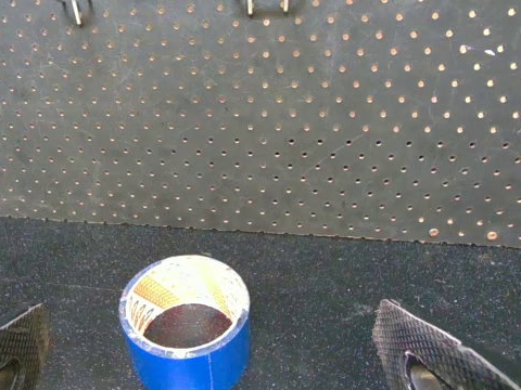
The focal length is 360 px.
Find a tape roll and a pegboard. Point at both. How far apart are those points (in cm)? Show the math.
Tape roll: pixel (186, 296), depth ≈ 30.1 cm
Pegboard: pixel (347, 118), depth ≈ 31.2 cm
Offset in the image plane ≈ 20.9 cm
Depth offset = 31.2 - 30.1 = 1.1 cm
Straight-line distance = sqrt(offset in the image plane^2 + depth offset^2) = sqrt(20.9^2 + 1.1^2) = 20.9 cm
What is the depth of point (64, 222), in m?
0.42
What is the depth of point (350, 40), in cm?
28.4
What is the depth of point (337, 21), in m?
0.28
